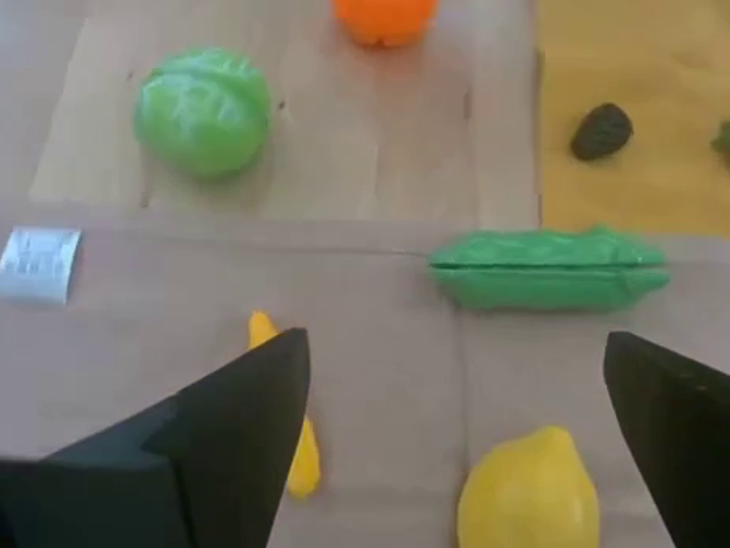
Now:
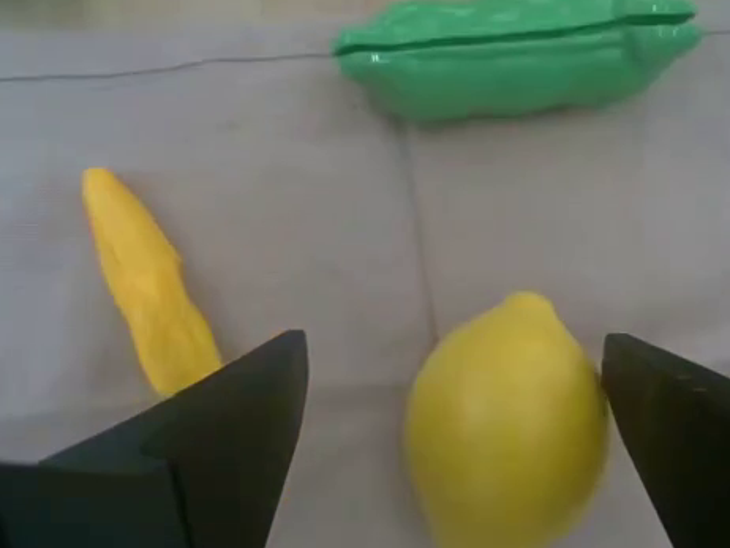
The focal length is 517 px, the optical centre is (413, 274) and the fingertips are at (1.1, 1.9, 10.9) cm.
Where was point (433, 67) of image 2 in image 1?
[492, 281]
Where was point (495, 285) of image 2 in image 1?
[516, 428]
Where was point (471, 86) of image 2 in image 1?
[514, 293]
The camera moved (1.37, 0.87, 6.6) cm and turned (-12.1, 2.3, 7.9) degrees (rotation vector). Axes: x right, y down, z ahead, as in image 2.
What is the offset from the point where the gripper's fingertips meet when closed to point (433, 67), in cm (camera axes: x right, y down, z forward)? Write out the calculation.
In image 1: (492, 281)
Lens distortion: small
With the camera's turn undone = (492, 281) rotated by (12.1, -2.3, -7.9) degrees = (465, 161)
Shift in y = 161 - 67 = 94 px
Pixels from centre = 161 - 274 = -113 px
Depth = (focal length * move down - pixels from centre * move ahead) / shift = (517 * 0.87 - (-113) * 6.6) / 94 = (449.79 - (-745.8)) / 94 = 1195.59 / 94 = 12.7 cm
Right of the camera = (x - centre x) * depth / focal length = (433 - 413) * 12.7 / 517 = 0.5 cm
Down from the camera = (y - centre y) * depth / focal length = (67 - 274) * 12.7 / 517 = -5.1 cm
Offset = (right, down, depth) - fingertips = (0.5, -5.1, 12.7) - (1.1, 1.9, 10.9) = (-0.6, -7.0, 1.8) cm
Would closing now pinch that exact spot? no
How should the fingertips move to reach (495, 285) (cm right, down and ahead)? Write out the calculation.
In image 1: (516, 428)
Lens distortion: small, but there's too little parallax to triangulate reliably
Estimated depth ≈ 14.1 cm
Right of the camera = (x - centre x) * depth / focal length = (495 - 413) * 14.1 / 517 = 2.2 cm
Down from the camera = (y - centre y) * depth / focal length = (285 - 274) * 14.1 / 517 = 0.3 cm
Offset = (right, down, depth) - fingertips = (2.2, 0.3, 14.1) - (1.1, 1.9, 10.9) = (1.1, -1.6, 3.2) cm
Would closing now pinch that exact spot? no
